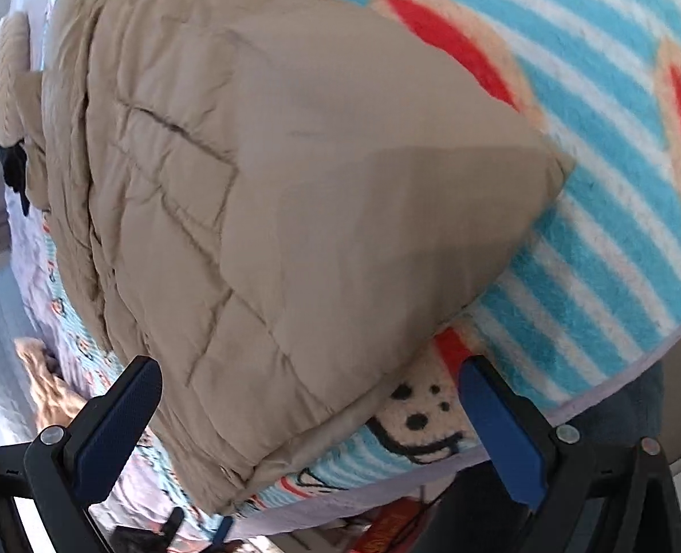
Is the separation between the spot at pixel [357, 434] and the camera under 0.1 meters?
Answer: no
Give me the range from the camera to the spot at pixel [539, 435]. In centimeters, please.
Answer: 6.9 centimeters
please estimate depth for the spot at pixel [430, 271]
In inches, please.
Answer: 3.5 inches
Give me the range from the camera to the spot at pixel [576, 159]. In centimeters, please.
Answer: 8.1 centimeters
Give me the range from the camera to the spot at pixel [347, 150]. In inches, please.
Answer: 3.7 inches
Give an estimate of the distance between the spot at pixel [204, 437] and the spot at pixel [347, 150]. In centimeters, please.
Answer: 21.0 centimeters
